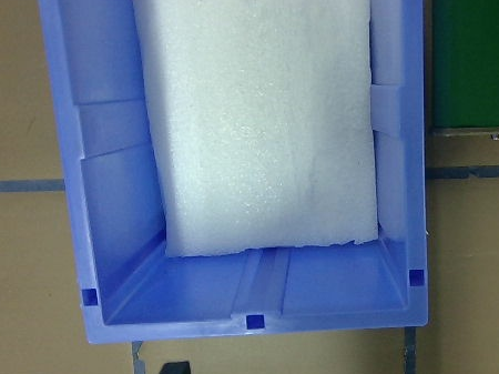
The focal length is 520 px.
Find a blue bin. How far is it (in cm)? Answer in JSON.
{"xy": [142, 295], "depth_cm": 35.0}
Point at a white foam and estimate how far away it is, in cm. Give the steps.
Location: (253, 7)
Opposite edges: (145, 88), (369, 80)
Size in pixels = √((369 - 145)² + (88 - 80)²) = 224 px
Real size ≈ 16.7 cm
Depth = focal length × real size / size in pixels = 520 × 16.7 / 224 = 38.8 cm
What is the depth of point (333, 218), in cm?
40.6
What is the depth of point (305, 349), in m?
0.461
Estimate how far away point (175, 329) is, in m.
0.315
